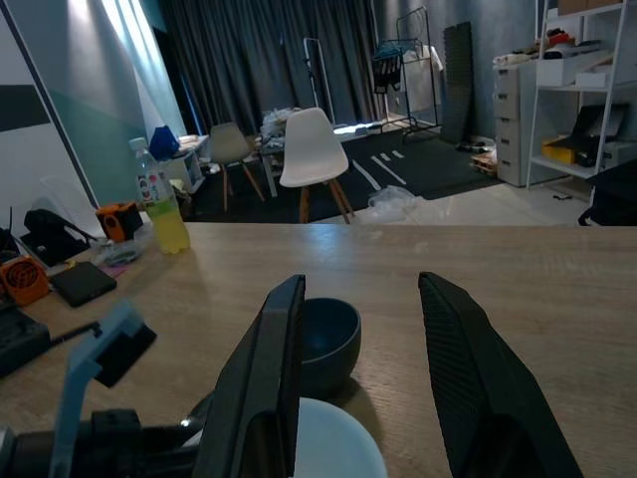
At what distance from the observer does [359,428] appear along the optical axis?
26.5 centimetres

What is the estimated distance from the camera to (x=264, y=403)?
0.07m

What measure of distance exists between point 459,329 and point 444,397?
0.67 inches

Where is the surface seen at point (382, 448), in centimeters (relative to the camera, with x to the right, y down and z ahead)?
(4.3, 15.3, 28.7)

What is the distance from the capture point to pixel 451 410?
0.08 metres

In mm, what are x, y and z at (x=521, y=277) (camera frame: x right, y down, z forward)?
(220, 49, 447)

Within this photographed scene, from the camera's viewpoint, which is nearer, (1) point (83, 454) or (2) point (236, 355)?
(2) point (236, 355)

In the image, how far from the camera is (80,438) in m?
0.20

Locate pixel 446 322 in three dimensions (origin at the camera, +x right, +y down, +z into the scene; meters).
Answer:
(0.026, 0.019, 0.086)

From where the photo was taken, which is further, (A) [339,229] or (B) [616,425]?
(A) [339,229]

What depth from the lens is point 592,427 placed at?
269 millimetres

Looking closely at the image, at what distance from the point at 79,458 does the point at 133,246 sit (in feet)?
2.09

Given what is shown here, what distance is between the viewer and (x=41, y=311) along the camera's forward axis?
25.21 inches

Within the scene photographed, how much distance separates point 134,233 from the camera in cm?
82.1

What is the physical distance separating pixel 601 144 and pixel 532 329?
5.935 feet

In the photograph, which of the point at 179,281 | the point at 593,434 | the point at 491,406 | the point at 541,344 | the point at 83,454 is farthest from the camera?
the point at 179,281

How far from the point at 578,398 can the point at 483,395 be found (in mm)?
289

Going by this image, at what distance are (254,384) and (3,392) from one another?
0.54m

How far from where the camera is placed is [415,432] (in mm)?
295

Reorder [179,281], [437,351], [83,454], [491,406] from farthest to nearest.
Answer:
[179,281], [83,454], [437,351], [491,406]

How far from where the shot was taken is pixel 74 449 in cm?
20.1

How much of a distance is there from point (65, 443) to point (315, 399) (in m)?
0.16
